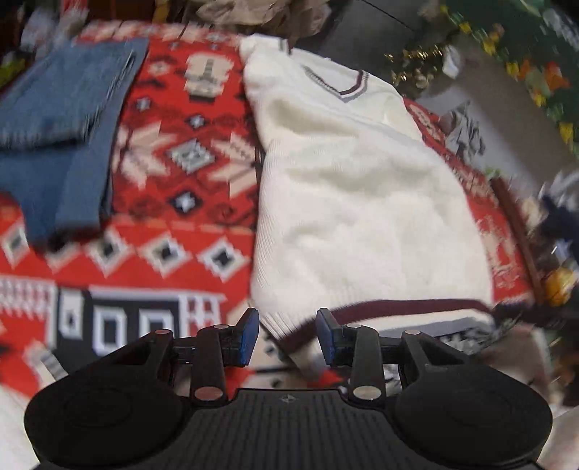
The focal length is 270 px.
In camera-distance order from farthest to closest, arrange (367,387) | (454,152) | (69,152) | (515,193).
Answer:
(515,193), (454,152), (69,152), (367,387)

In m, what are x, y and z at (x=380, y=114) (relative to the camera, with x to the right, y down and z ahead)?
(0.154, -0.231, 0.395)

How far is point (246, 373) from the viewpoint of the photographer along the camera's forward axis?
157mm

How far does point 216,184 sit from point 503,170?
4.229 feet

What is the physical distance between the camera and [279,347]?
17.4 cm

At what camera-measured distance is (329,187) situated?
0.766 feet

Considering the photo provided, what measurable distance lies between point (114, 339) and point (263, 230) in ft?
0.416

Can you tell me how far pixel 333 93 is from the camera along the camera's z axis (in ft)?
1.190

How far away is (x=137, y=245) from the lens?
0.537 ft

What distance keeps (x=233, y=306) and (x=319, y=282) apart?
0.063 metres

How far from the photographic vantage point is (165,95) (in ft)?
0.770

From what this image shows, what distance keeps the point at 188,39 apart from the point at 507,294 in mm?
683

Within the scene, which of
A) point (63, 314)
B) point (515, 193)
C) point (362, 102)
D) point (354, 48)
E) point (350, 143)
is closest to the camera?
point (63, 314)

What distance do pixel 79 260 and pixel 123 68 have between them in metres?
0.212

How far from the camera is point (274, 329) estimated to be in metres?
0.170

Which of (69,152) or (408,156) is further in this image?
(408,156)

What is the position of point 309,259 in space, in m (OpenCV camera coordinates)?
(0.015, 0.006, 0.197)

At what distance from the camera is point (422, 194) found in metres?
0.301

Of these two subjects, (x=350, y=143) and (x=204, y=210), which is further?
(x=350, y=143)

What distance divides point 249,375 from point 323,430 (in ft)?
0.398

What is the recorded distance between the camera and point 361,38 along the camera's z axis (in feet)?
3.872

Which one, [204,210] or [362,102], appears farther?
[362,102]

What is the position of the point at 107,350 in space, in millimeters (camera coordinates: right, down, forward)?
(-109, 60, 127)
